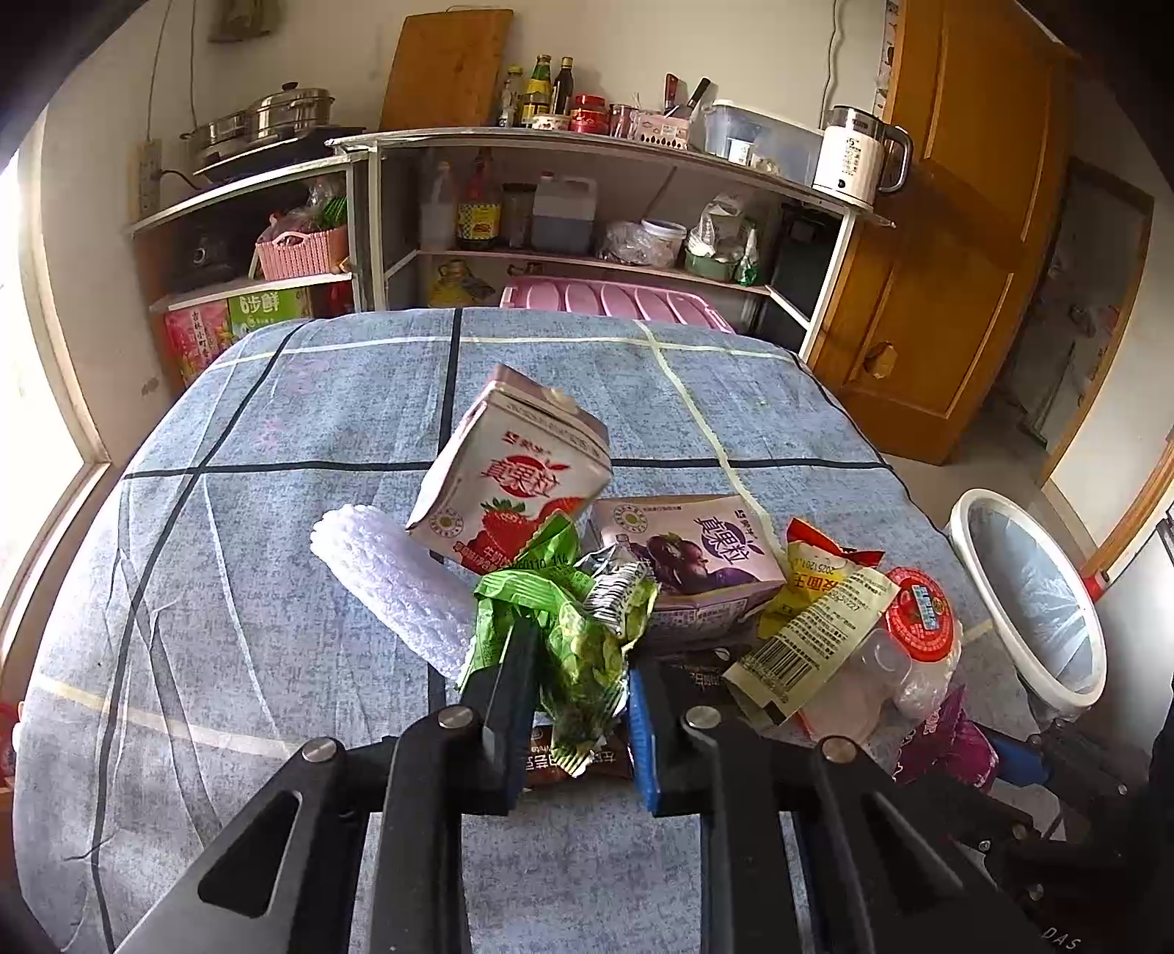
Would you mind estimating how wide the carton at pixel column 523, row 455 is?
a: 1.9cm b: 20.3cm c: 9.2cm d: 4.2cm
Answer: d: 4.2cm
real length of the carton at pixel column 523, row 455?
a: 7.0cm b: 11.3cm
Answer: a: 7.0cm
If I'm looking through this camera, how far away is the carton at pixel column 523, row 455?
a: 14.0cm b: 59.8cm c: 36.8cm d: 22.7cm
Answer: a: 14.0cm
